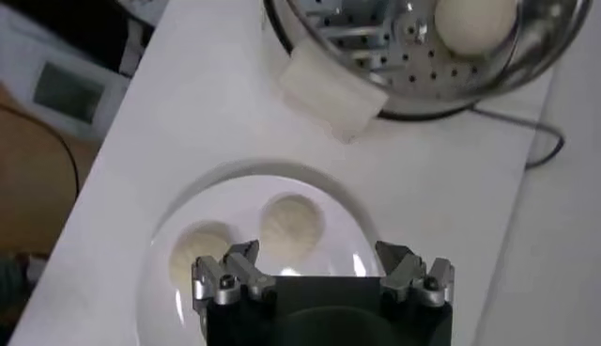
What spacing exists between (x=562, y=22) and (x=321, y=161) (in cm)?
28.6

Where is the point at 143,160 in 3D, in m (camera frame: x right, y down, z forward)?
(-0.212, -0.019, 0.404)

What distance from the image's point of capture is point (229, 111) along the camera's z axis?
0.424 meters

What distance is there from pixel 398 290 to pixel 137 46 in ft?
3.194

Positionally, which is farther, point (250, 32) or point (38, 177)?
point (38, 177)

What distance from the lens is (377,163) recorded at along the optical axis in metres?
0.450

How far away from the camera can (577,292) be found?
1.530ft

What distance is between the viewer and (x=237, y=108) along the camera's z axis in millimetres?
426

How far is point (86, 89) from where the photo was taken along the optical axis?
0.865 meters

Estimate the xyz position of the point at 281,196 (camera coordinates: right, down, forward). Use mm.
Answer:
(-30, 29, 408)

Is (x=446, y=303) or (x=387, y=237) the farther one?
(x=387, y=237)

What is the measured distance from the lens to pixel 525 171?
19.08 inches

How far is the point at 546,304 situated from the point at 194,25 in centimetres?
66.1

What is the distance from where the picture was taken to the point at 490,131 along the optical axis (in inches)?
18.89

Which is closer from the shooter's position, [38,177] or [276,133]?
[276,133]

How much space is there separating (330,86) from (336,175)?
209 mm

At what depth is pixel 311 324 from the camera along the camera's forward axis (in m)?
0.125

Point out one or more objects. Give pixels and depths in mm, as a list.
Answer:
- shiny perforated steamer [377,45]: 306 mm
